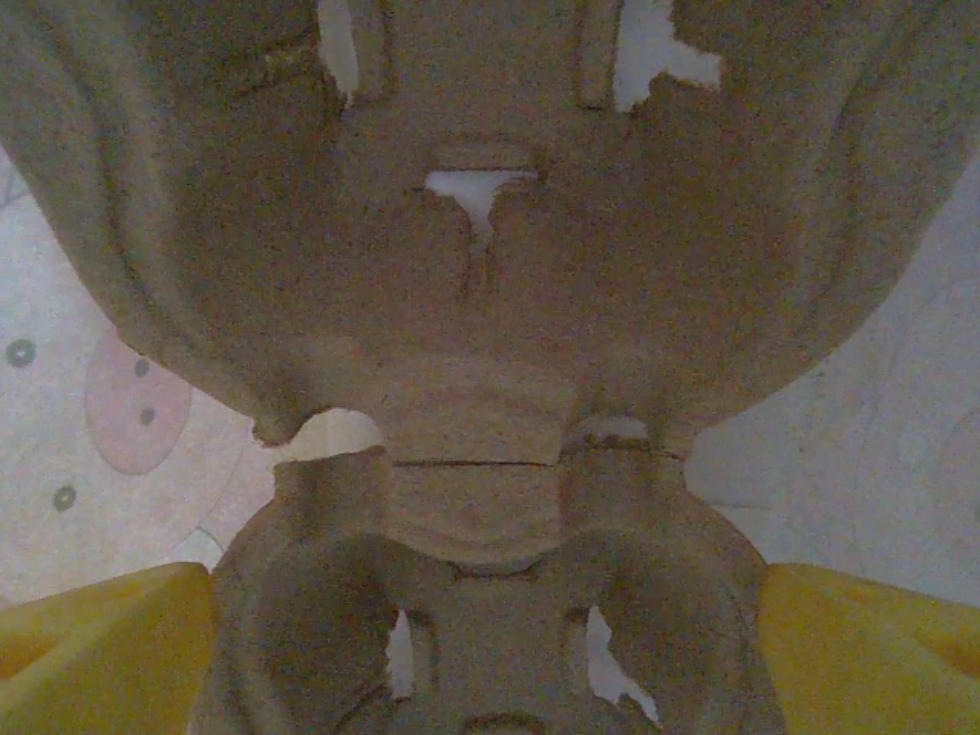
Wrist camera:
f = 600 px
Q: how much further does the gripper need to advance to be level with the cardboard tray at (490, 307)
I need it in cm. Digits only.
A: 2.7
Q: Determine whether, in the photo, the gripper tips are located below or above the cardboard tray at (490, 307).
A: Below.
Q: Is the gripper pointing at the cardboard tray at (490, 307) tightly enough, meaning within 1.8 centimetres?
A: No.
